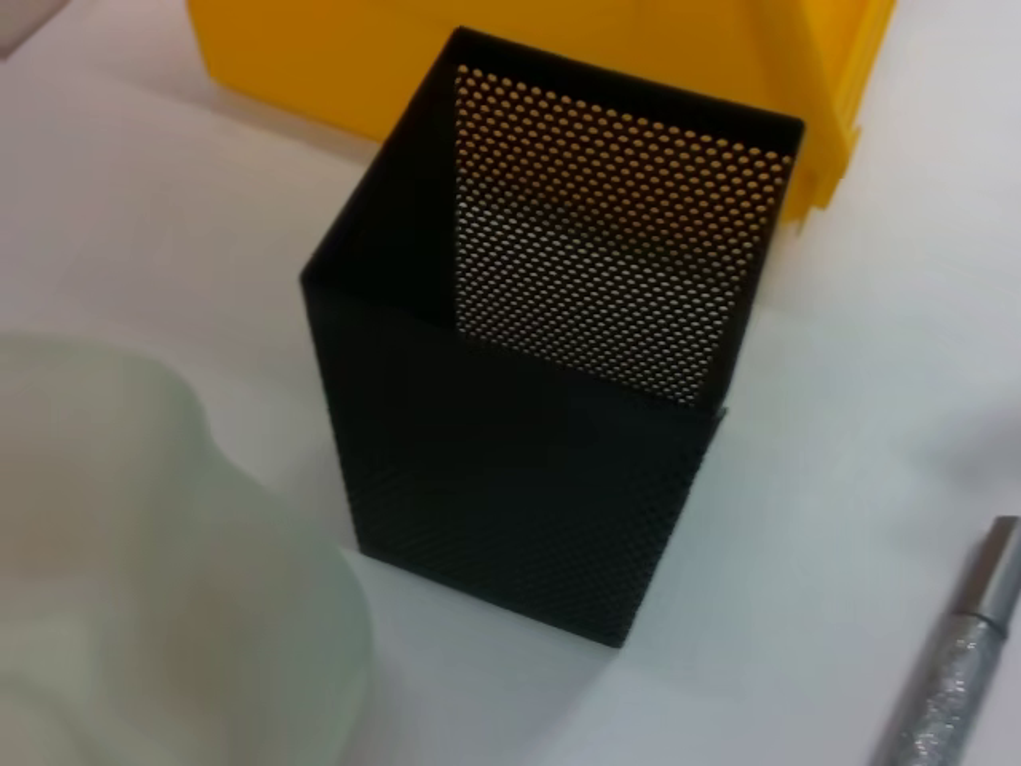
Ranking the pen holder at (x=543, y=414) and the yellow bin at (x=343, y=56) by distance from the camera, which comes out farther? -> The yellow bin
What's the grasp width for the pen holder at (x=543, y=414)? -> ~7.0 centimeters
